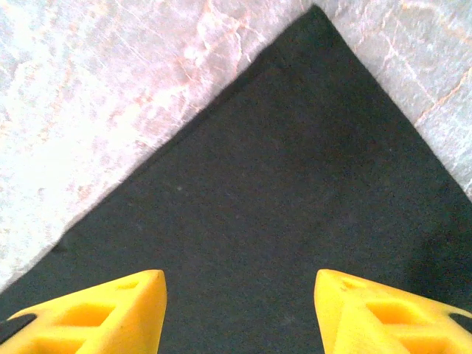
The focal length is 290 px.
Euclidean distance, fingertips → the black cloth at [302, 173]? The black cloth at [302, 173] is 5.9 cm away.
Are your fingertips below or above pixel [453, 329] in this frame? The fingertips appear above pixel [453, 329] in the frame.
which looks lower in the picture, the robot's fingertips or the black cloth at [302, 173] The robot's fingertips are lower in the picture.
